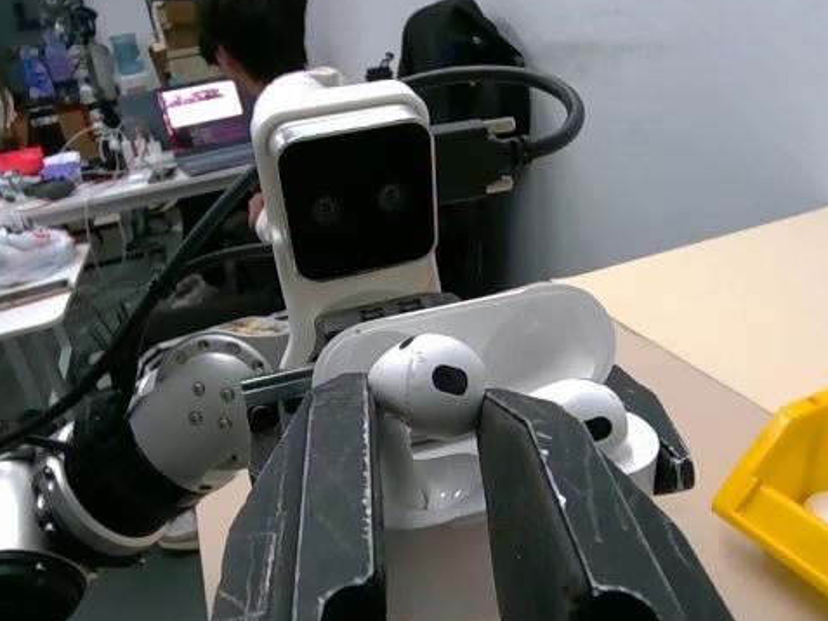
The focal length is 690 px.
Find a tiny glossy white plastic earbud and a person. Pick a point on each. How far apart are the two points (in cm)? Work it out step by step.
Tiny glossy white plastic earbud: at (424, 380), depth ≈ 9.6 cm
Person: at (249, 19), depth ≈ 122.0 cm
Difference across the image ≈ 65.8 cm
Depth difference = 122.0 − 9.6 = 112.4 cm
Total distance = √(difference across the image² + depth difference²) = √(65.8² + 112.4²) = 130.2 cm
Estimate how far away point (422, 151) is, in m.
0.18
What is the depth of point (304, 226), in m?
0.18
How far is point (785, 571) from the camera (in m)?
0.32
